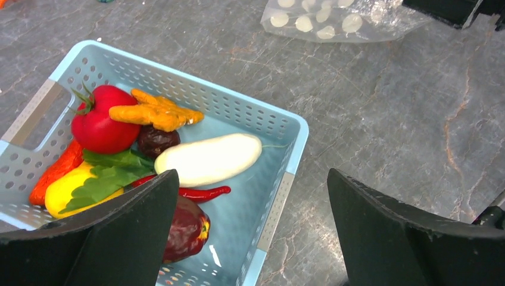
gripper approach distance the light-blue basket seen at (298, 127) = 4.4 inches
